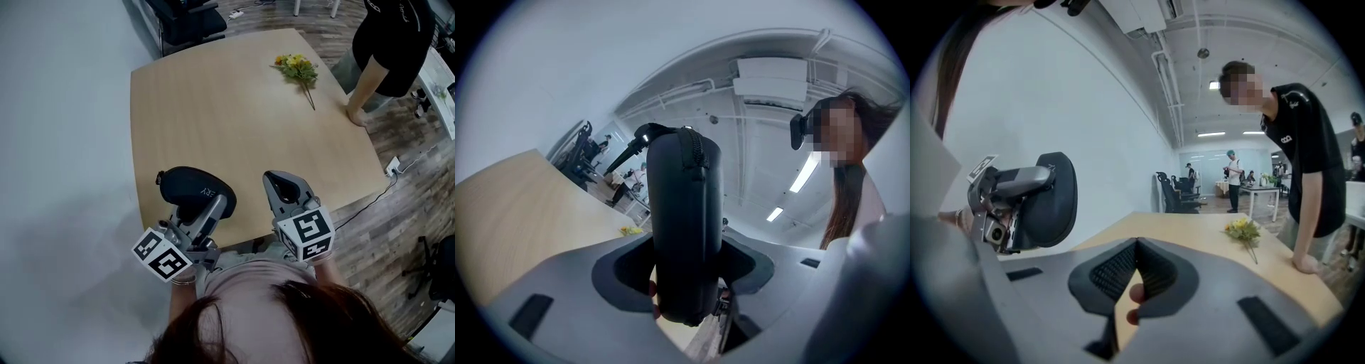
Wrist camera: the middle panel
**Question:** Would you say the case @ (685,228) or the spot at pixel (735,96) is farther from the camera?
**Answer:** The spot at pixel (735,96)

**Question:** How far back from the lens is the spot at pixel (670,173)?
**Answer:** 0.07 meters

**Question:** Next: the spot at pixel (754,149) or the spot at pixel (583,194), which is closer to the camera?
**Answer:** The spot at pixel (583,194)

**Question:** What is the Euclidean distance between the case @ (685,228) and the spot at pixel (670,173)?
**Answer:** 0.04 meters

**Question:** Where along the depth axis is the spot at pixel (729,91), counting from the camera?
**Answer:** 1.73 meters

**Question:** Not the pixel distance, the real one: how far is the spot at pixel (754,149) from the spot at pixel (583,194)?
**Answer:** 3.24 meters

